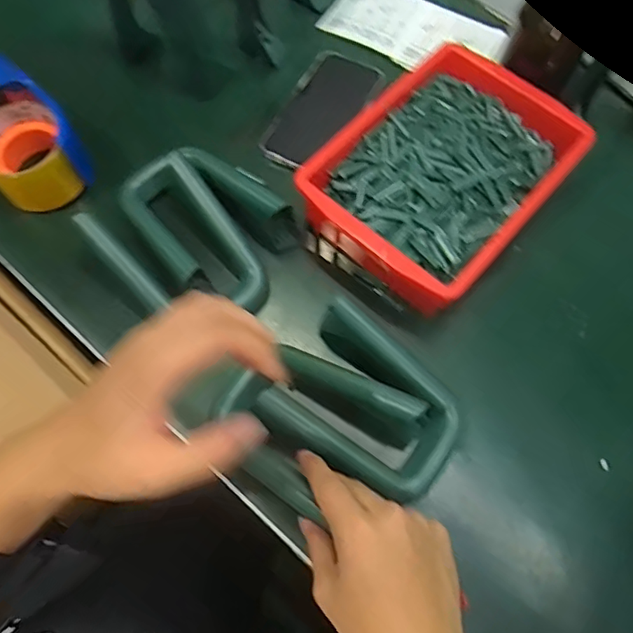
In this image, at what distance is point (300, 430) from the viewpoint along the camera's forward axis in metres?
0.437

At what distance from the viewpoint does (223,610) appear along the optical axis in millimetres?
634

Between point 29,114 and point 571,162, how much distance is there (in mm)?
522

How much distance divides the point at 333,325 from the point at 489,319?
0.206m

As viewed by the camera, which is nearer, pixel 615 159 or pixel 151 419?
pixel 151 419

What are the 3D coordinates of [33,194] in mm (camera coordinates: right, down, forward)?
(-271, -117, 515)

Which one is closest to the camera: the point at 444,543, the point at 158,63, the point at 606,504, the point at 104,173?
the point at 444,543

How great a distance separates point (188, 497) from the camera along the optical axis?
2.191 ft

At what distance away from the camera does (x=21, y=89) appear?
1.735ft

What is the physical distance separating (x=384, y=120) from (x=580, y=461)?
0.391 metres

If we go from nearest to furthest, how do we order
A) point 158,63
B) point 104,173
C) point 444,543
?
1. point 444,543
2. point 104,173
3. point 158,63

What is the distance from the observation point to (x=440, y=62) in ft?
1.812

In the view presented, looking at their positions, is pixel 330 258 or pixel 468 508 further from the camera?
pixel 330 258

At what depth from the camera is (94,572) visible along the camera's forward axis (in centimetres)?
61.8

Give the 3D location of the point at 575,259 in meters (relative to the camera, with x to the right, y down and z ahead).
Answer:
(0.288, -0.063, 0.598)

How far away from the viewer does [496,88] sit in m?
0.557

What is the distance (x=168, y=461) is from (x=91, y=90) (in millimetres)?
489

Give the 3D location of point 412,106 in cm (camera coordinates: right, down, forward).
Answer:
(9.7, -21.3, 54.7)

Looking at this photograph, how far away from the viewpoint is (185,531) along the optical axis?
0.656 m

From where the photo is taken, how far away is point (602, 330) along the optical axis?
560mm

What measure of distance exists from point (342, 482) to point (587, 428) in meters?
0.312

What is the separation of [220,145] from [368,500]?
1.386 ft

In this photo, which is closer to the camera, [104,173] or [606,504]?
[606,504]
